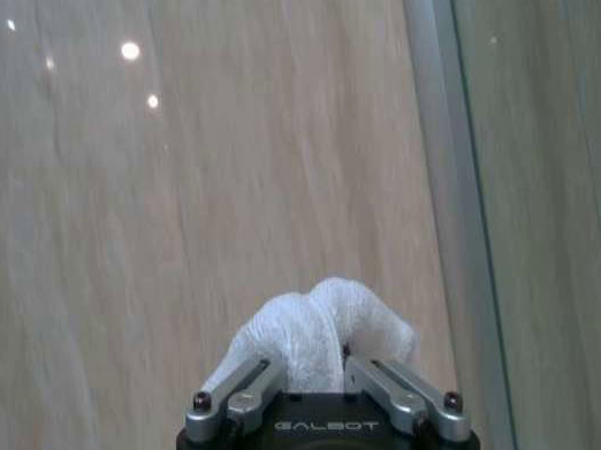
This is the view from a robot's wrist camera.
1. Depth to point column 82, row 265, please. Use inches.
The depth is 11.1 in.
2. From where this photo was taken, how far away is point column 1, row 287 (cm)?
Point column 1, row 287 sits about 27.4 cm away.
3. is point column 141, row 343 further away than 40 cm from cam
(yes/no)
No
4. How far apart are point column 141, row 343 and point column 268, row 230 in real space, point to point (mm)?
I'd say 119 mm.
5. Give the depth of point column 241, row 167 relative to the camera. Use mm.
It's about 301 mm away.
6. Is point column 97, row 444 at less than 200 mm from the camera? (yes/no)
No
